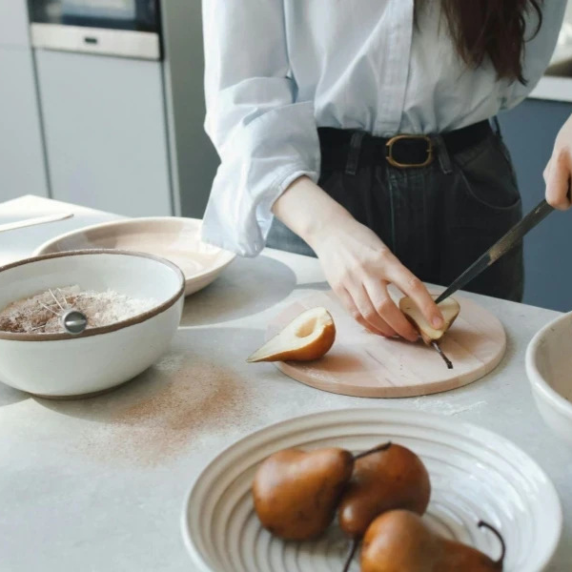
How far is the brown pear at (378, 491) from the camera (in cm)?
53.7
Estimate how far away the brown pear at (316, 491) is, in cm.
54.2
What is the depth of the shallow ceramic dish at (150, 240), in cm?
114.2
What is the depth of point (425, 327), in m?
0.89
